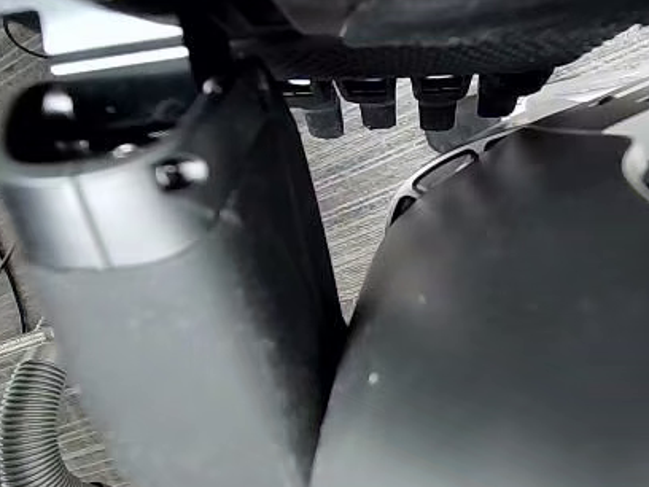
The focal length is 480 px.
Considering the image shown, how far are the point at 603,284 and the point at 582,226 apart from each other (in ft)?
0.042

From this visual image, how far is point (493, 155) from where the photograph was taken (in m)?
0.104

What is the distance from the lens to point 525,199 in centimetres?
7.9

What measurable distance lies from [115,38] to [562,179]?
7.0cm

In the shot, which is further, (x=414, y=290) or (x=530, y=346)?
(x=414, y=290)

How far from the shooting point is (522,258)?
6.8cm

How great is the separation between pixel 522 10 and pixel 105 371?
65 millimetres

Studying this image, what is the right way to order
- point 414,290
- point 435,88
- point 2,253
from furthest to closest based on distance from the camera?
point 2,253 > point 435,88 > point 414,290

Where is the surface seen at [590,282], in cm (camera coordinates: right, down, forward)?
(3.4, 0.5, 5.8)

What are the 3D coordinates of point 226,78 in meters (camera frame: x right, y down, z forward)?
(-0.012, -0.021, 0.062)

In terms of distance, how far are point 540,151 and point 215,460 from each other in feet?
0.256

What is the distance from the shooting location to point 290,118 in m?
0.075

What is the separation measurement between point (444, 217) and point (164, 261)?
0.052 metres

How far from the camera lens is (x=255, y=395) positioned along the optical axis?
64mm

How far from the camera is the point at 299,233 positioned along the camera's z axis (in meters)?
0.070

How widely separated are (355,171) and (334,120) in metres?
0.576

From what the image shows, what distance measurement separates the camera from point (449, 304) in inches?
2.74

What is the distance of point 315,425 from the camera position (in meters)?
0.071

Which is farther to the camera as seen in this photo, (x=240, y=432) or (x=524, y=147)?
(x=524, y=147)

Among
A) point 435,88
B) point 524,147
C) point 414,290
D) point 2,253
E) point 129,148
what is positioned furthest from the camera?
point 2,253

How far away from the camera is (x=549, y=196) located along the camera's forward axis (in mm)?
77

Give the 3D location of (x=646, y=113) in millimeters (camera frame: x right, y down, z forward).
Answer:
(80, -32, 108)
